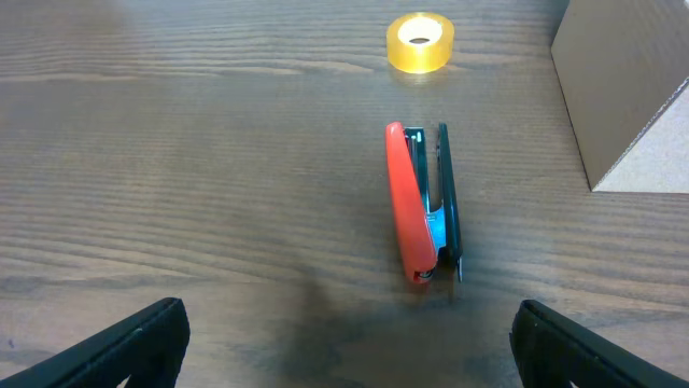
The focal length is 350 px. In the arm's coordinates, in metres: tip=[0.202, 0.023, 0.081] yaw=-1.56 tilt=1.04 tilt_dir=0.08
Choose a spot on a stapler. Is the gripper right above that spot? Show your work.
Stapler: at (429, 238)
Going straight down, the gripper lands at: (366, 364)
Gap right in the image: about 0.035 m
Gap up in the image: about 0.055 m
Image right, in the arm's axes = (cos(yaw), sin(yaw)) = (cos(-1.56), sin(-1.56)) = (0.011, -1.000)
Image up, in the arm's axes = (-sin(yaw), cos(yaw)) = (1.000, 0.011)
Move = gap right * image right + gap up * image up = 0.035 * (0.011, -1.000) + 0.055 * (1.000, 0.011) = (0.055, -0.034) m
New position = tip + move = (0.202, 0.023) + (0.055, -0.034) = (0.257, -0.011) m
Length of the move = sqrt(0.055^2 + (-0.034)^2) = 0.065 m
Lined up (within 0.02 m)? 0.065 >= 0.02, so no
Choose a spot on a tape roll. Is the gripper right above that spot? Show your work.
Tape roll: at (422, 31)
Going straight down, the gripper lands at: (366, 364)
Gap right in the image: about 0.052 m
Gap up in the image: about 0.236 m
Image right, in the arm's axes = (cos(yaw), sin(yaw)) = (cos(-1.56), sin(-1.56)) = (0.011, -1.000)
Image up, in the arm's axes = (-sin(yaw), cos(yaw)) = (1.000, 0.011)
Move = gap right * image right + gap up * image up = 0.052 * (0.011, -1.000) + 0.236 * (1.000, 0.011) = (0.237, -0.049) m
New position = tip + move = (0.202, 0.023) + (0.237, -0.049) = (0.439, -0.026) m
Length of the move = sqrt(0.237^2 + (-0.049)^2) = 0.242 m
Lined up (within 0.02 m)? 0.242 >= 0.02, so no
